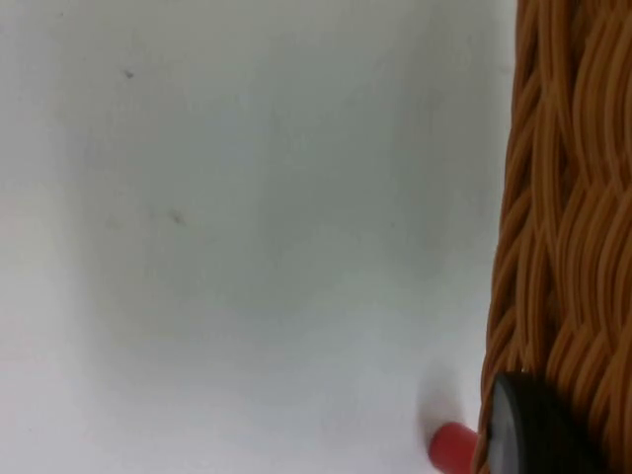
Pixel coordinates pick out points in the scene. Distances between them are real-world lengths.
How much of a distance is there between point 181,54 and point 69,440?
0.161 m

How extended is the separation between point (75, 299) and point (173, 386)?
5.6cm

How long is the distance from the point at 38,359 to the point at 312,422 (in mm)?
127

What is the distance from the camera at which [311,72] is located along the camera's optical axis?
0.273 m

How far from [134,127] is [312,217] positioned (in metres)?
0.087

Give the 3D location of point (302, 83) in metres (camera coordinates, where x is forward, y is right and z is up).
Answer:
(0.272, -0.008, 0.074)

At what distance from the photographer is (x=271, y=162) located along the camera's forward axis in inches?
10.60

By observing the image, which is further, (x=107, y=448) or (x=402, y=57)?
(x=402, y=57)

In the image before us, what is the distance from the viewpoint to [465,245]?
32.4cm

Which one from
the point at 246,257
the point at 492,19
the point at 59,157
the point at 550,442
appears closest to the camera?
the point at 550,442

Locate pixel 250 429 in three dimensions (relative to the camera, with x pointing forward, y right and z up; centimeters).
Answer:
(27.9, -3.2, -8.3)

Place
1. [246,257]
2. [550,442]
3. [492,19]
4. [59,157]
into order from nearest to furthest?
1. [550,442]
2. [59,157]
3. [246,257]
4. [492,19]

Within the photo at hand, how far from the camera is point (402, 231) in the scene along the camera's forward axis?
1.001 ft

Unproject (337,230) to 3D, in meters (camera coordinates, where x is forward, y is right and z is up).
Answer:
(0.288, 0.008, 0.008)

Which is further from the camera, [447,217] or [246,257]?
[447,217]

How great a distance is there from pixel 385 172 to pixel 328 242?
4.6 centimetres

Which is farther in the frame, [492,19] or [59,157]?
[492,19]

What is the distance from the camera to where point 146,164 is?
0.804ft

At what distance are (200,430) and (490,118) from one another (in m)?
0.213

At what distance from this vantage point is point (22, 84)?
0.728 ft

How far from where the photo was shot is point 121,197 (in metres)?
0.242

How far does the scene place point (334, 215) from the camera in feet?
0.940

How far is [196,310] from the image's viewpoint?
0.261 m
